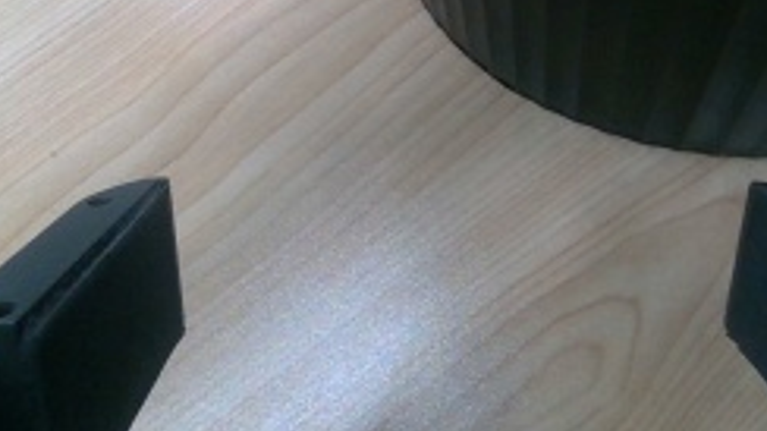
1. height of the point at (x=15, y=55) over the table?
0.0 cm
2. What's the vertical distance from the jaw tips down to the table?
4.9 cm
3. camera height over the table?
15.2 cm
